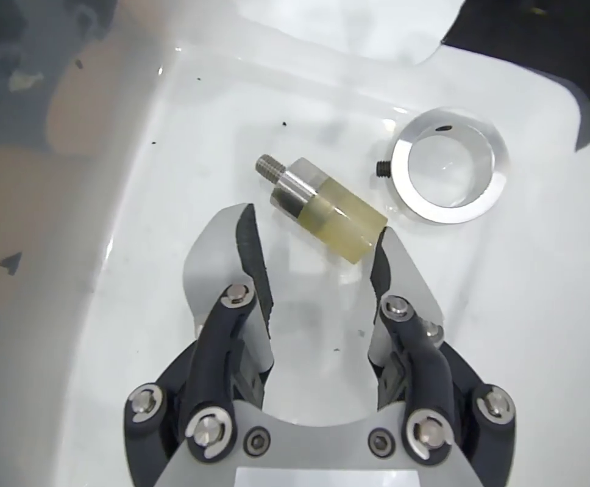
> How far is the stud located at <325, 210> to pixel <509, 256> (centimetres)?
around 9.2 centimetres
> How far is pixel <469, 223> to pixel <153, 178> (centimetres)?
around 15.4 centimetres
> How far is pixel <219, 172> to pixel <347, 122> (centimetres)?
around 6.6 centimetres
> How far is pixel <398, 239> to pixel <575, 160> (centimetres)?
around 10.1 centimetres
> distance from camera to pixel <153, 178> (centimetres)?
around 14.6 centimetres
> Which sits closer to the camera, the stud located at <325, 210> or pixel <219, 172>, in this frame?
the stud located at <325, 210>
